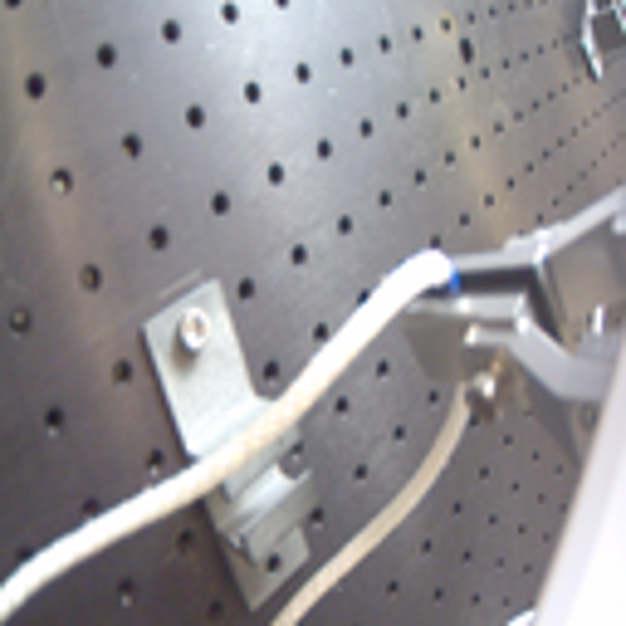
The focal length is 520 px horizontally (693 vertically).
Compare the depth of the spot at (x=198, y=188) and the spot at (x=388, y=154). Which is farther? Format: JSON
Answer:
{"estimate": "spot at (x=388, y=154)"}
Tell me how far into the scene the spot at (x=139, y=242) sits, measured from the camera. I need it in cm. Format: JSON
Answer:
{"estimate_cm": 15.8}
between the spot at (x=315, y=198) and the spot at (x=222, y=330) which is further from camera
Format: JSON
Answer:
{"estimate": "spot at (x=315, y=198)"}
